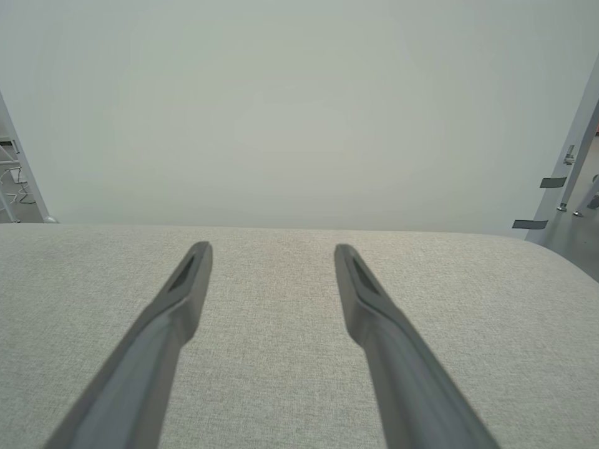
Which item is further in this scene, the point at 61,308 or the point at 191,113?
the point at 191,113

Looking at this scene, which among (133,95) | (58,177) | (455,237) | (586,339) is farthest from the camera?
(58,177)

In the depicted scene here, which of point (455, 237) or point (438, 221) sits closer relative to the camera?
point (455, 237)

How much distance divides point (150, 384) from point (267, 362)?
0.704ft

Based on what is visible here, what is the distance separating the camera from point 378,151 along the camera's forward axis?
62.9 cm

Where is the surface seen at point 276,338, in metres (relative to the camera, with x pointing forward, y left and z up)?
(0.279, 0.021, -0.104)

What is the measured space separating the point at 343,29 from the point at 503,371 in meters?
0.533

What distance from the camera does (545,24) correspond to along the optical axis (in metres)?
0.516

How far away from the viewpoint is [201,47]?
21.53 inches

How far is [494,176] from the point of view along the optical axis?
0.644 meters

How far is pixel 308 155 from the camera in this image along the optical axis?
640 millimetres

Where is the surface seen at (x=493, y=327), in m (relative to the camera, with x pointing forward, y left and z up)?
(0.313, -0.185, -0.099)

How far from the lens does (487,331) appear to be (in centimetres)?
30.7

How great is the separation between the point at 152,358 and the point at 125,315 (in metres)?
0.275

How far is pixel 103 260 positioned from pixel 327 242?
0.307 m

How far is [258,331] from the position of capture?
11.20 inches

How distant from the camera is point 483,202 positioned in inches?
26.47

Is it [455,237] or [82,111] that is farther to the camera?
[82,111]

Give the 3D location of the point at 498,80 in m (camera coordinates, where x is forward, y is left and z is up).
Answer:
(0.559, -0.341, 0.250)

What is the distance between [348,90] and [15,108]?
0.742 meters

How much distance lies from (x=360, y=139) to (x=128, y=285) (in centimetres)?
49.0

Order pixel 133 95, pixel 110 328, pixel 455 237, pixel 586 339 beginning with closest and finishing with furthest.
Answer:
pixel 110 328 < pixel 586 339 < pixel 455 237 < pixel 133 95

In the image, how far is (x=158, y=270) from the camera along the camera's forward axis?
0.359m
